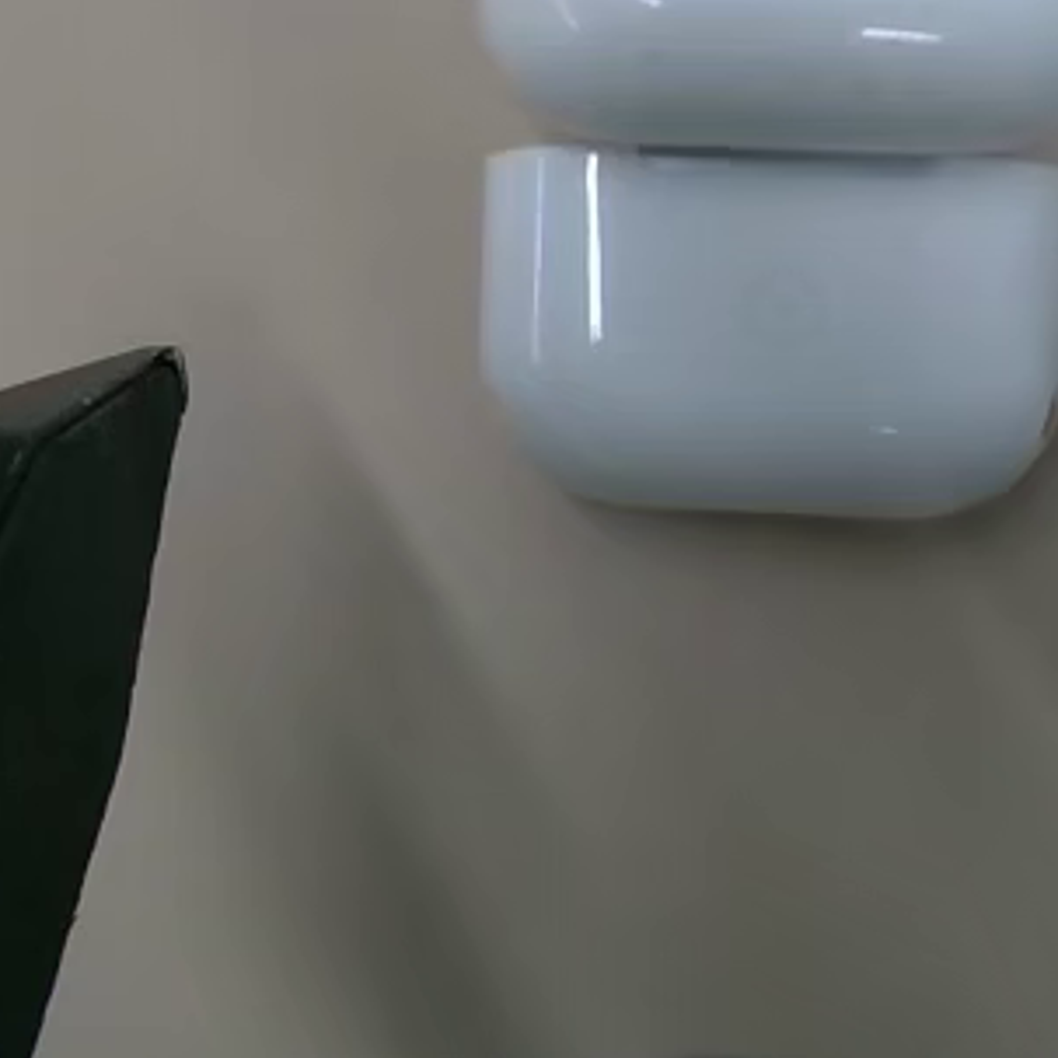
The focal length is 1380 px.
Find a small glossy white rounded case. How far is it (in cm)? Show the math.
Position in the image: (721, 333)
Opposite edges: (770, 510), (781, 157)
Size in pixels = √((781 − 770)² + (510 − 157)²) = 353 px
Real size ≈ 2.7 cm
Distance = focal length × real size / size in pixels = 1380 × 2.7 / 353 = 10.6 cm
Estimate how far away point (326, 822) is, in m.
0.115
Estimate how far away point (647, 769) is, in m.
0.115
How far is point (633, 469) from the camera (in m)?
0.104
